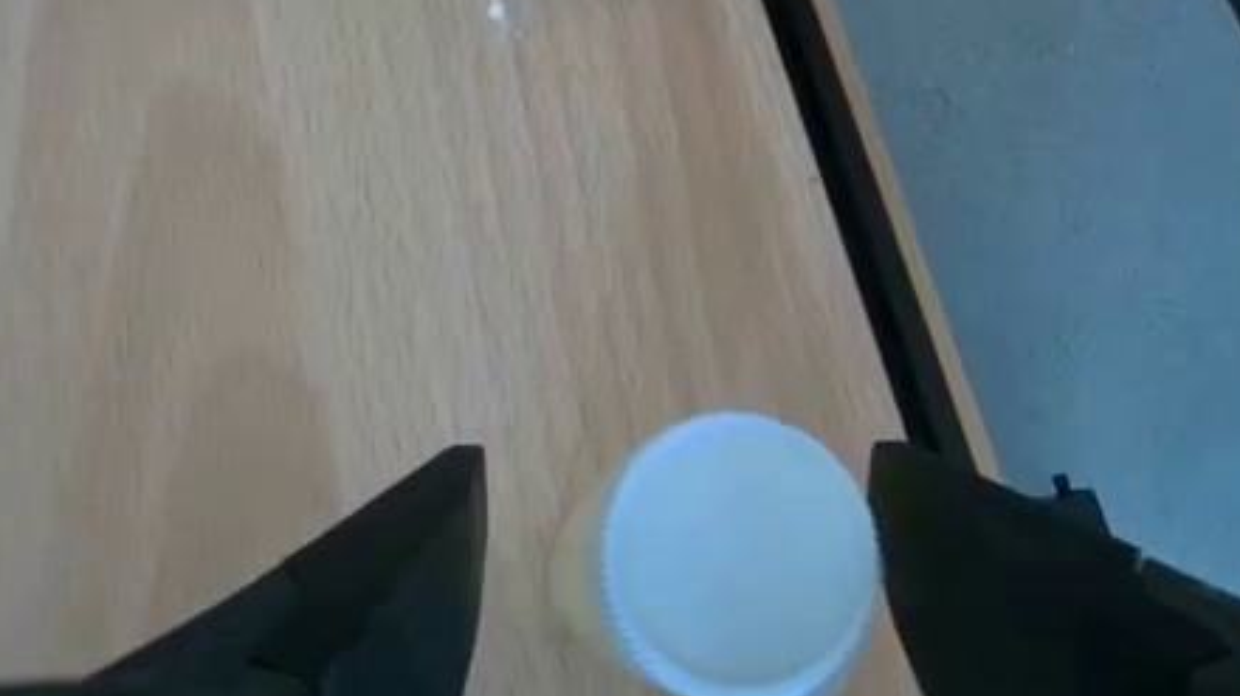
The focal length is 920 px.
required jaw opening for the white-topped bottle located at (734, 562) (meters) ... 0.027
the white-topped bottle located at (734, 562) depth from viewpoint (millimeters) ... 82
